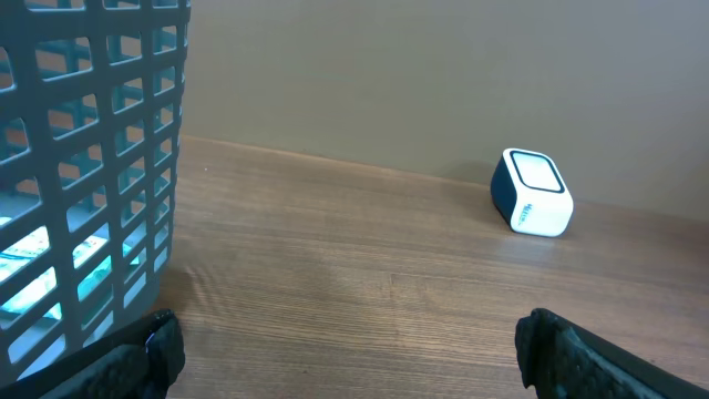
(1) on the wrist cam picture how far up or down is the basket at column 74, row 193 from where the fingers aim
(in inches)
Solution: Up 0.3 inches.
(2) Left/right offset of the basket at column 74, row 193 with respect to the end effector?
A. left 4.8 inches
B. right 4.8 inches
Solution: A.
